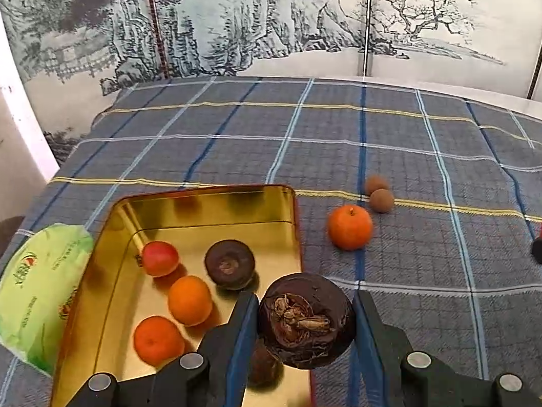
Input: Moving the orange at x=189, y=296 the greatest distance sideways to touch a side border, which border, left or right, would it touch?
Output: right
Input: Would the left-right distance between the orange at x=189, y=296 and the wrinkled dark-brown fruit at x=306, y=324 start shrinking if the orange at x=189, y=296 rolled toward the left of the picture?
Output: no
